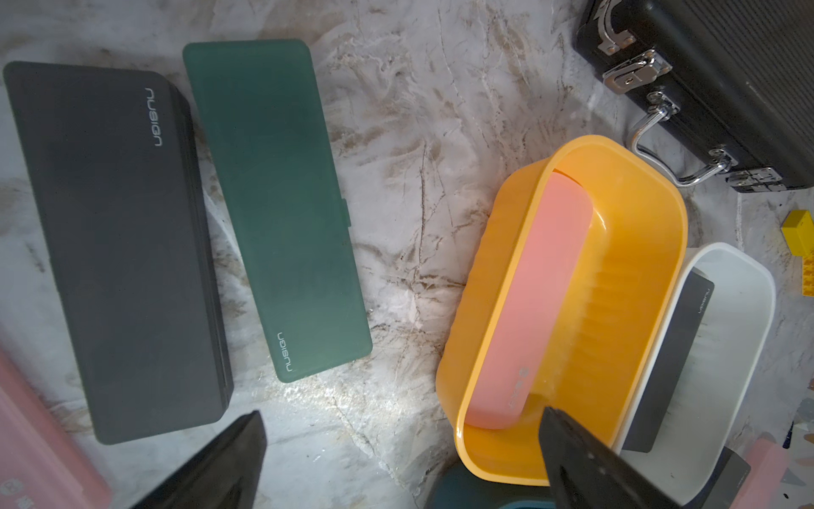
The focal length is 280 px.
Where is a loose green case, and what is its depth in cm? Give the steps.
Position in the image: (278, 212)
Edges: (229, 216), (338, 185)
Apparent size = √((338 − 229)² + (216 − 185)²) = 113 px
Real size ≈ 6.7 cm
Depth = focal length × real size / apparent size = 280 × 6.7 / 113 = 16.6 cm
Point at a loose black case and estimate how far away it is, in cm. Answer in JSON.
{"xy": [119, 247], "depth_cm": 15.6}
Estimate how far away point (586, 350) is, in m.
0.282
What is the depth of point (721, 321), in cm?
32.3
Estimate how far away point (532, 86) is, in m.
0.246
